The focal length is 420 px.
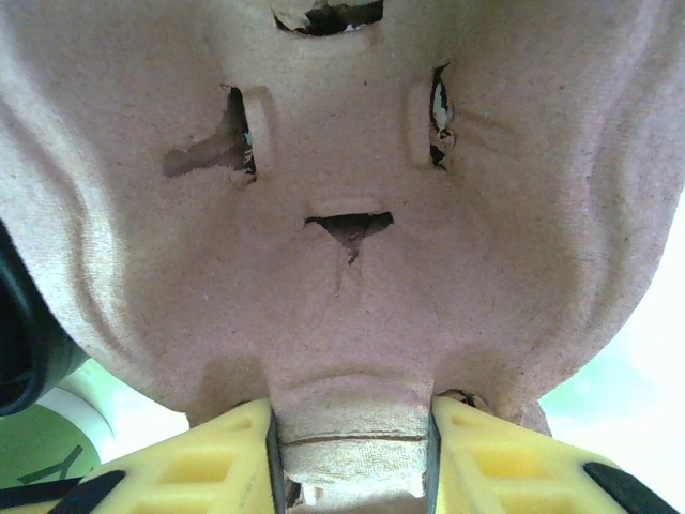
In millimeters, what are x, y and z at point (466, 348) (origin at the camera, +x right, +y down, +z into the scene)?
(24, 18, 83)

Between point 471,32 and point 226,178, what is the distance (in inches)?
2.22

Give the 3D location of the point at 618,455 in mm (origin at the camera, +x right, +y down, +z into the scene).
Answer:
(116, 84, 175)

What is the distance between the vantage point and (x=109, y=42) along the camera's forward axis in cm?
6.3

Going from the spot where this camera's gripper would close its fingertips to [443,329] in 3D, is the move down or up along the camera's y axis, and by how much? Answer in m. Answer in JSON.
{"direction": "up", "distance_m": 0.022}

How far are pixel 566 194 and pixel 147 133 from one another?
0.072 m

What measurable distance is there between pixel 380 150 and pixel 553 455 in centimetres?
6.8

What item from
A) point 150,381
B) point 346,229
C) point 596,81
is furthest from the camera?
point 346,229

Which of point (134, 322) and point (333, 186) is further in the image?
point (333, 186)

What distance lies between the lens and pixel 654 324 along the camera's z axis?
0.480ft

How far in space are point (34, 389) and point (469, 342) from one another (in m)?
0.101

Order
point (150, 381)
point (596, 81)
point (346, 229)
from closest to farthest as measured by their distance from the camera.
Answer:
point (596, 81) → point (150, 381) → point (346, 229)

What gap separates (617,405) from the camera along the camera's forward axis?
16.4cm

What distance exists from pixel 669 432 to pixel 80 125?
8.58 inches

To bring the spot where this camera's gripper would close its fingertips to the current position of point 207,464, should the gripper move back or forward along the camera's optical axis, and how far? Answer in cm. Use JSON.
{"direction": "back", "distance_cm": 2.1}

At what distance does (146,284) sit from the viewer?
7.7cm

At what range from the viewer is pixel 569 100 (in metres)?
0.061

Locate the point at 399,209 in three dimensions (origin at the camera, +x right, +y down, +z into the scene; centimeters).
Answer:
(1.3, -1.2, 10.0)

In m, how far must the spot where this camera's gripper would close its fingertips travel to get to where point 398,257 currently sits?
0.038

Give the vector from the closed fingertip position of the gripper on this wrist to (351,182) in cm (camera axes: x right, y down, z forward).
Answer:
(0.0, -5.4, 0.5)

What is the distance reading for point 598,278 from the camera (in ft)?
0.236

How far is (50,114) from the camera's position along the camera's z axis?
0.193 feet

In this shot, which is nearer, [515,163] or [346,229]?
[515,163]

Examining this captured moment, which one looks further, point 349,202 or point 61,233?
point 349,202

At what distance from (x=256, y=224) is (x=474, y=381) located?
2.34 inches

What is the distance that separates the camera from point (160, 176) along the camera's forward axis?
0.250ft

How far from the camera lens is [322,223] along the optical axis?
0.335 feet
